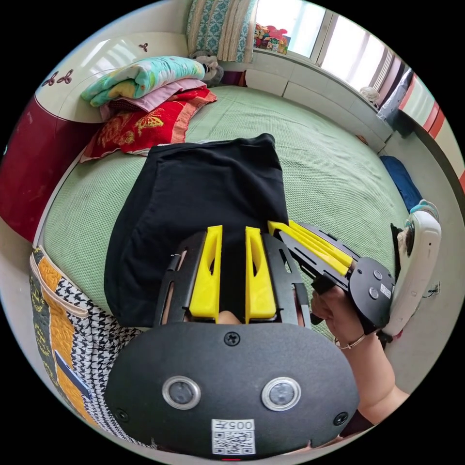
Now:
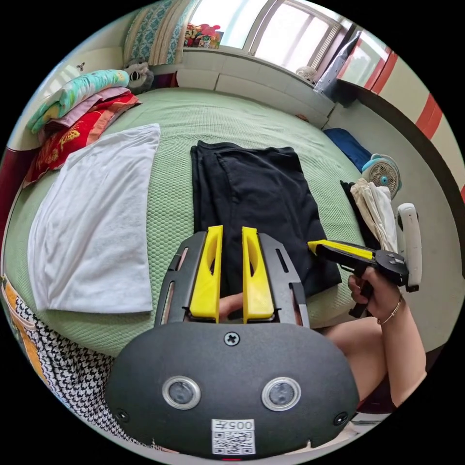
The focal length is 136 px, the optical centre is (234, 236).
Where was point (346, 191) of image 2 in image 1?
[393, 235]
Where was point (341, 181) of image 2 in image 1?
[392, 225]
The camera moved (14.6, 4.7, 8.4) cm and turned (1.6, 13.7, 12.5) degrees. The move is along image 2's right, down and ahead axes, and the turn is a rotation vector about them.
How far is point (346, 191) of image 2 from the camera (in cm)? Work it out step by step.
Same point in image 1: (393, 235)
Lens distortion: too large to triangulate
Depth by eye ≈ 43.3 cm
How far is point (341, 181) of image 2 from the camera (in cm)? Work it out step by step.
Same point in image 1: (392, 225)
Lens distortion: too large to triangulate
Depth by eye ≈ 46.2 cm
